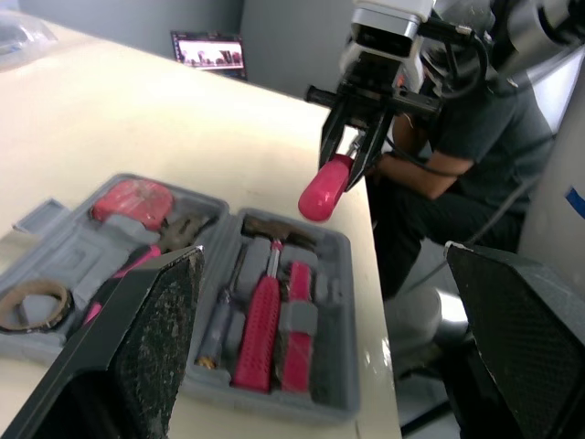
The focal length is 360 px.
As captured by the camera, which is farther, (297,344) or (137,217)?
(137,217)

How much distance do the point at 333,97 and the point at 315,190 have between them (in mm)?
107

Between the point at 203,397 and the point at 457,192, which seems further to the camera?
the point at 457,192

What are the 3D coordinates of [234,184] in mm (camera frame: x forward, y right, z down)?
(423, -73, -46)

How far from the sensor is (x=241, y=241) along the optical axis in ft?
1.066

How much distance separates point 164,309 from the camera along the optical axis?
0.240ft

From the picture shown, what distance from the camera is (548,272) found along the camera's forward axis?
7.2 cm

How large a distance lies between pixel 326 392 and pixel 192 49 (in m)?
1.009

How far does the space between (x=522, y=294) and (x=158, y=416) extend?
7.5cm

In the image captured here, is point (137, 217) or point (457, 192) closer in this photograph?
point (137, 217)

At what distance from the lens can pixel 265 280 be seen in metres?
0.288

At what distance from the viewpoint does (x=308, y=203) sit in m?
0.243

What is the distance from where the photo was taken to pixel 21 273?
0.232m

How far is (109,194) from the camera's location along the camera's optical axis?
1.031ft

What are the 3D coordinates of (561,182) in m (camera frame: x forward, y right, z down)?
(0.267, 0.200, -0.031)

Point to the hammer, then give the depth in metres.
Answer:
[273,230], 0.342 metres

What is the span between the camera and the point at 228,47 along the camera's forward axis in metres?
1.094

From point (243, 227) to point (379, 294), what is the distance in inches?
5.70
